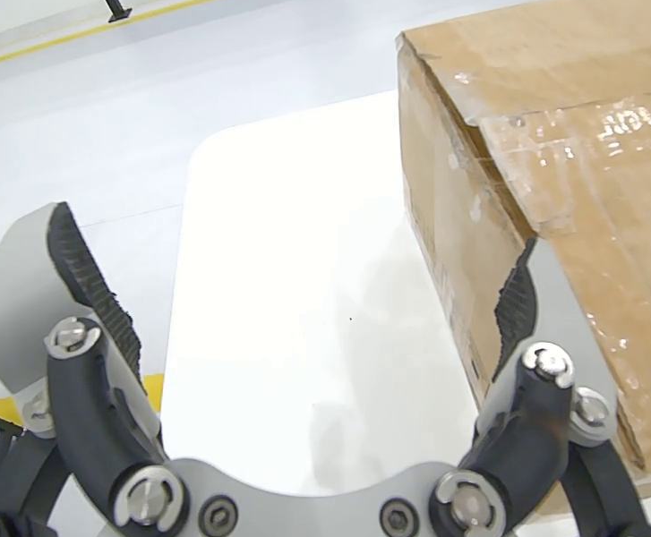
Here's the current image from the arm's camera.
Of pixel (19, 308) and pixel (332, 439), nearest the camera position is pixel (19, 308).
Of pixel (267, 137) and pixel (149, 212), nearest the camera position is pixel (267, 137).
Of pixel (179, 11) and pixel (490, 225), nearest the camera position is pixel (490, 225).
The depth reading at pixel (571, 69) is 192 mm.
